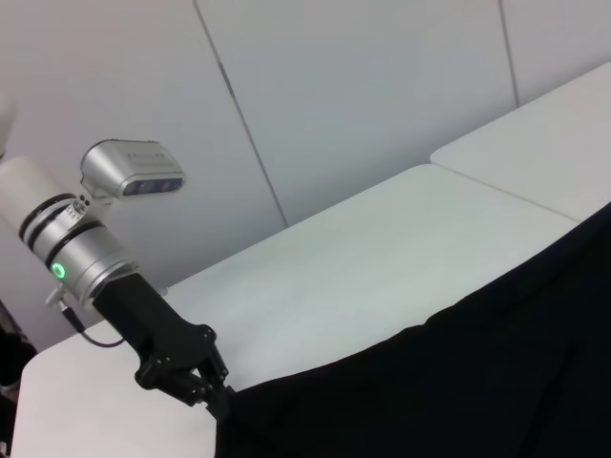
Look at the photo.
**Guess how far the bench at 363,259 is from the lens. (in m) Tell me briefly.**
0.654 m or so.

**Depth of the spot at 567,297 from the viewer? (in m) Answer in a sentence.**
It's 0.483 m away.

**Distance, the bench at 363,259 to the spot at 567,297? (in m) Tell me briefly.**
About 0.230 m.

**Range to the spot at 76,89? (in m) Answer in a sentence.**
I'd estimate 0.708 m.

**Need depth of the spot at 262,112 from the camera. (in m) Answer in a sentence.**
It's 0.782 m away.

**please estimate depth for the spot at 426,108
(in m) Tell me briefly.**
Around 0.848 m.

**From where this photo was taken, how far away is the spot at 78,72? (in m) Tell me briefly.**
0.701 m from the camera.

